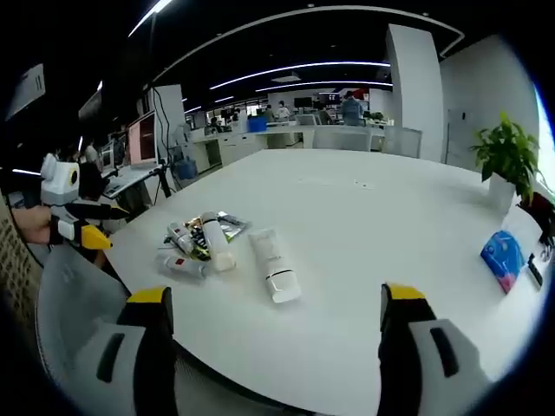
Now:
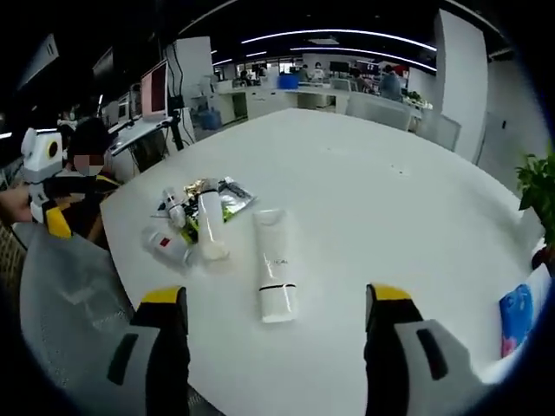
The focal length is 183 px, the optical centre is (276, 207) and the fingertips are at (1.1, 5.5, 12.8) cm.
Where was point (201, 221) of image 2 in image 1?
[209, 242]
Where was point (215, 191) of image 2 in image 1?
[215, 220]
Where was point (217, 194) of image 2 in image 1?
[217, 222]
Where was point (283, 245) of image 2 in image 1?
[278, 250]
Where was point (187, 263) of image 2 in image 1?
[203, 275]
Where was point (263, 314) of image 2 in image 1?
[274, 295]
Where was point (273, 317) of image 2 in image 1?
[282, 297]
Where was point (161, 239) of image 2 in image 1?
[176, 260]
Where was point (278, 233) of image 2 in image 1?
[272, 244]
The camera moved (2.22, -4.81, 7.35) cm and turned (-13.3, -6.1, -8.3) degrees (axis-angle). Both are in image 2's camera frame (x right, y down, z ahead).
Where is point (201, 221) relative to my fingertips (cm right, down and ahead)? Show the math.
Match in image 1: (209, 242)
Lens distortion: small
Corrected for the turn = (209, 242) rotated by (13.3, 6.1, 8.3) degrees = (230, 191)
Shift in y = 191 − 221 = -30 px
Pixels from centre = 191 − 207 = -16 px
Depth = (focal length × move down − pixels from centre × move ahead) ÷ shift = (183 × (-4.81) − (-16) × 7.35) ÷ (-30) = (-880.23 − (-117.6)) ÷ (-30) = -762.63 ÷ (-30) = 25.4 cm
Right of the camera ≈ -11.0 cm
Down from the camera ≈ 2.0 cm
From the fingertips = (right, down, depth) − fingertips = (-11.0, 2.0, 25.4) − (1.1, 5.5, 12.8) = (-12.1, -3.5, 12.6) cm
Between the fingers? no
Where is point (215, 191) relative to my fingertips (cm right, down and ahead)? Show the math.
Match in image 1: (215, 220)
Lens distortion: small
Corrected for the turn = (215, 220) rotated by (13.3, 6.1, 8.3) degrees = (237, 170)
Shift in x = 237 − 215 = 22 px
Pixels from centre = 237 − 276 = -39 px
Depth = (focal length × move right − pixels from centre × move ahead) ÷ shift = (183 × 2.22 − (-39) × 7.35) ÷ 22 = (406.26 − (-286.65)) ÷ 22 = 692.91 ÷ 22 = 31.5 cm
Right of the camera ≈ -10.9 cm
Down from the camera ≈ -3.0 cm
From the fingertips = (right, down, depth) − fingertips = (-10.9, -3.0, 31.5) − (1.1, 5.5, 12.8) = (-12.0, -8.5, 18.7) cm
Between the fingers? no
